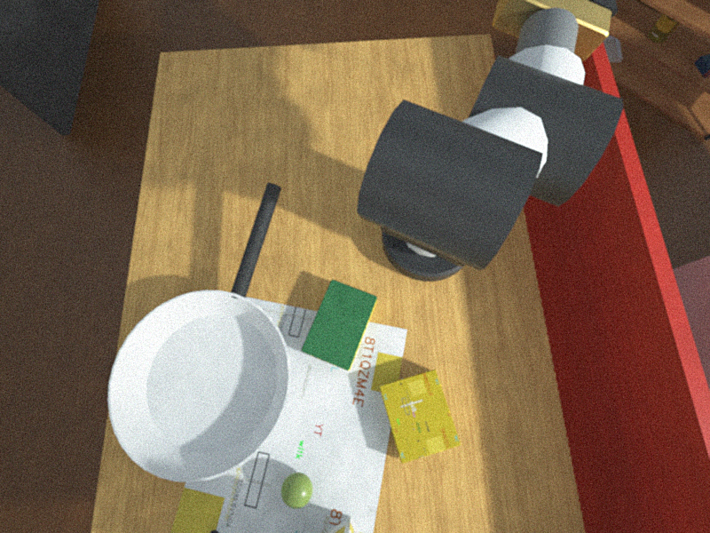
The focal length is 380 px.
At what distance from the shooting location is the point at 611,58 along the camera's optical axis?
1.459 m

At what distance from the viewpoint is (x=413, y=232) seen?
314 mm

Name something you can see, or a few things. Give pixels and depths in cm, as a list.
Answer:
- pan [202,377]: 53.6 cm
- box [419,416]: 49.1 cm
- sponge [340,324]: 53.0 cm
- ball [296,490]: 45.9 cm

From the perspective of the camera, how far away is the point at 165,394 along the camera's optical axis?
1.741 feet

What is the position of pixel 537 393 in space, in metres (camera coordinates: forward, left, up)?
(0.523, -0.252, -0.175)

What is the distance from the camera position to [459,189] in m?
0.278

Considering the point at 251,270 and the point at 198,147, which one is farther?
the point at 198,147

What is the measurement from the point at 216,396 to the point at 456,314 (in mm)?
361

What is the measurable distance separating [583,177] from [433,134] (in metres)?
0.154

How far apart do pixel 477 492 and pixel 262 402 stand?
30.6cm

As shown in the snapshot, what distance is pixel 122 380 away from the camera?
1.673 ft

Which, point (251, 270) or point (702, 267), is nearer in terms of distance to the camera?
point (251, 270)

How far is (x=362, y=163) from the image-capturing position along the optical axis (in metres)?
0.639

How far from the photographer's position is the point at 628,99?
4.705 feet

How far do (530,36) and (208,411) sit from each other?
1.962ft

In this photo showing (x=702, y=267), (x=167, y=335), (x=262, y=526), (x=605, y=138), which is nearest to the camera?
(x=605, y=138)

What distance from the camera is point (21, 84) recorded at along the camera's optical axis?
1252 millimetres

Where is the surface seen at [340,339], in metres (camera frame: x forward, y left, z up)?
(0.524, 0.020, -0.101)
